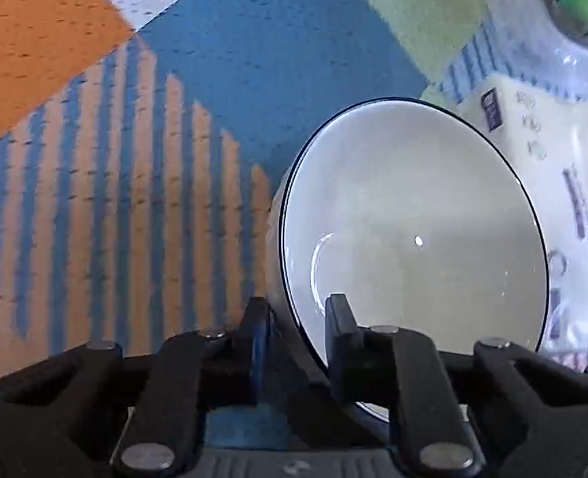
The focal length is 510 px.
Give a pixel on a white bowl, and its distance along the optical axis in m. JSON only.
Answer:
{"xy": [414, 234], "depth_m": 0.188}

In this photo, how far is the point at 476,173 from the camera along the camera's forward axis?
180mm

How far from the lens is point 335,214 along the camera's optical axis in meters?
0.176

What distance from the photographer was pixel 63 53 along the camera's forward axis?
191 mm

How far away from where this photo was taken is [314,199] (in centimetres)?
16.7

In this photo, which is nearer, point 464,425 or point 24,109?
point 464,425

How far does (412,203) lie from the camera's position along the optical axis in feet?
0.609

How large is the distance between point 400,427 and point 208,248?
13.9 centimetres

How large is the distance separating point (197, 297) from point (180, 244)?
0.022 metres

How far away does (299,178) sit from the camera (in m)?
0.158

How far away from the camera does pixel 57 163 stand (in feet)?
0.596

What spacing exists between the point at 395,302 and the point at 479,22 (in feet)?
0.740

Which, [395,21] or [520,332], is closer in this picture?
[520,332]

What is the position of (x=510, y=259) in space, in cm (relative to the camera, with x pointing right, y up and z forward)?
(8.1, -0.9, 17.8)

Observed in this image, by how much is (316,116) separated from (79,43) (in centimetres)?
11.4

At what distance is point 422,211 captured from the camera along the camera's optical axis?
0.611ft

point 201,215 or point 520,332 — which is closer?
point 520,332

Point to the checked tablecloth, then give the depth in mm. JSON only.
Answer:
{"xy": [15, 43], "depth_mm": 182}

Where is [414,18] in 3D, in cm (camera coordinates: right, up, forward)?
(7.3, 13.1, 28.0)
